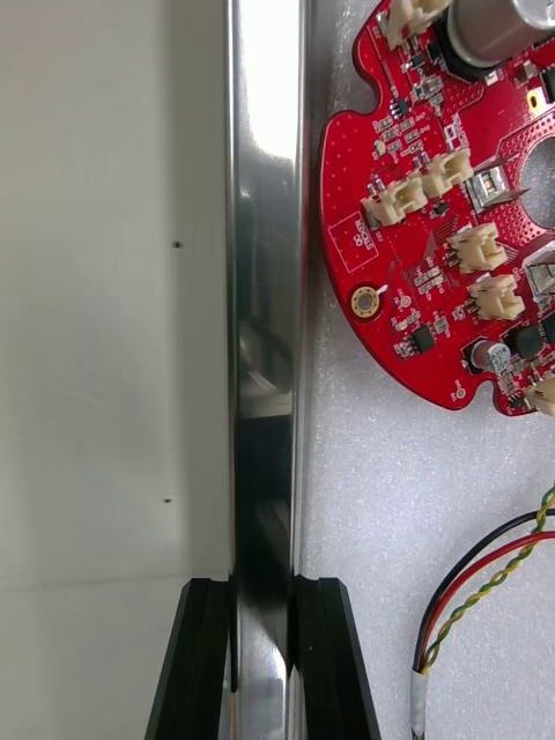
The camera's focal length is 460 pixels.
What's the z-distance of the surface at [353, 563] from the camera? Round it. Around 5 in.
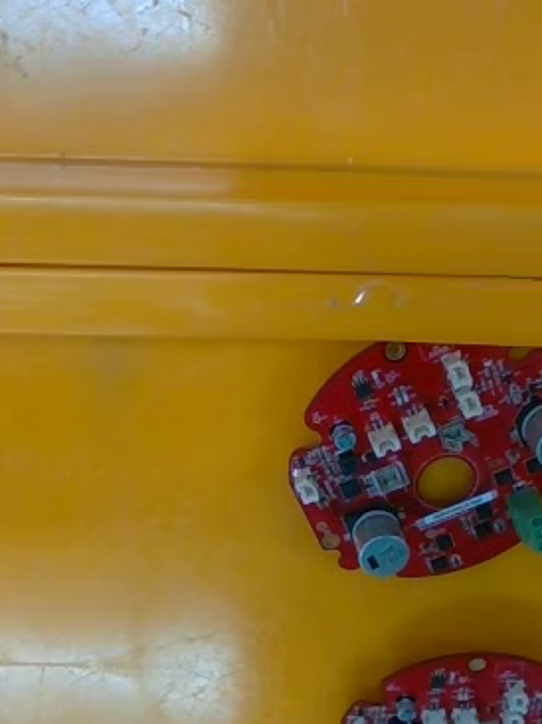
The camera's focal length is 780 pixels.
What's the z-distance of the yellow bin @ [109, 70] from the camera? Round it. Around 9 in.
